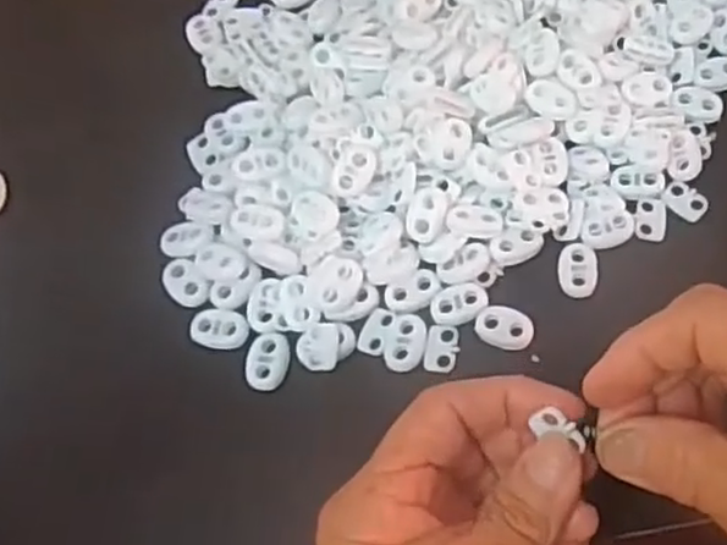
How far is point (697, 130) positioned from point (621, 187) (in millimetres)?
44

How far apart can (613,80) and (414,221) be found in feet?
0.344

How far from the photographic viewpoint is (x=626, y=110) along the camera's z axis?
0.332m

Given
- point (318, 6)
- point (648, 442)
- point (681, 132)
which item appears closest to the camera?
point (648, 442)

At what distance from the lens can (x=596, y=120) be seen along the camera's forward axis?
332 mm

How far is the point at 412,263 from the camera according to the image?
334mm

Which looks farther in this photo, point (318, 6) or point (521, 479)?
point (318, 6)

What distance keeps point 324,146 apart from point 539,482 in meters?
0.172

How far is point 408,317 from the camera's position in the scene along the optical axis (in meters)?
0.330

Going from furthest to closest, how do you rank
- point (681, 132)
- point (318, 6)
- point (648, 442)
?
point (318, 6) > point (681, 132) > point (648, 442)

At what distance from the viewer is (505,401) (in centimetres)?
25.3

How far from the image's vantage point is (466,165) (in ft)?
1.106

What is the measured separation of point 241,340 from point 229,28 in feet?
0.501

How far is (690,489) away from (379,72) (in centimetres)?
21.8

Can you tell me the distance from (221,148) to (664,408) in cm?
22.3

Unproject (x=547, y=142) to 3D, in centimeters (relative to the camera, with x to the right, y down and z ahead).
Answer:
(7.6, -5.4, 33.5)

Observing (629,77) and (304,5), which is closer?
(629,77)

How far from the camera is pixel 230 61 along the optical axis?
1.286ft

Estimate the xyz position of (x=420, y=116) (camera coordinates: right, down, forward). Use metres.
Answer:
(0.024, -0.063, 0.340)

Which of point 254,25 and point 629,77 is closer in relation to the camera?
point 629,77

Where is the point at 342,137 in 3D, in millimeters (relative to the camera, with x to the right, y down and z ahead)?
(-7, -55, 347)

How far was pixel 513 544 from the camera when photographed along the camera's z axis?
0.233m

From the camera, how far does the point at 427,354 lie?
0.323 meters
